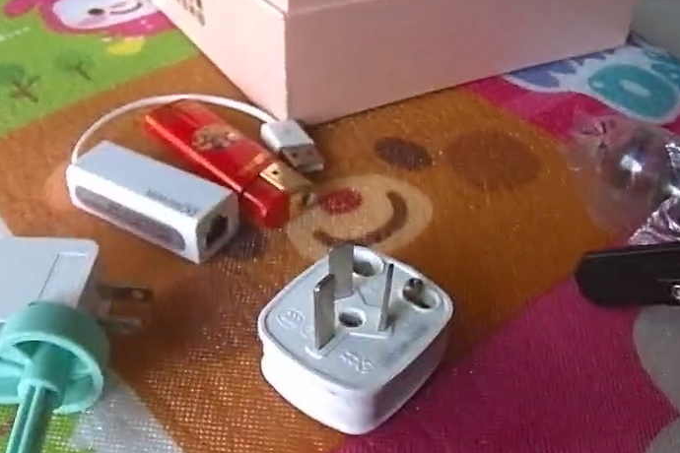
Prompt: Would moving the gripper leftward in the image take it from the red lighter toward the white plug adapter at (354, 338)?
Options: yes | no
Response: no

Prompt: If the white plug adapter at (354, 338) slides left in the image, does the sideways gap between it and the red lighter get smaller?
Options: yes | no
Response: yes

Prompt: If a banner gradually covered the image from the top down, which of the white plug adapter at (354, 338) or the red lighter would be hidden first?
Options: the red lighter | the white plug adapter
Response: the red lighter

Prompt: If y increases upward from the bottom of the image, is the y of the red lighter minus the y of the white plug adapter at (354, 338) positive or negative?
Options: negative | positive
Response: positive

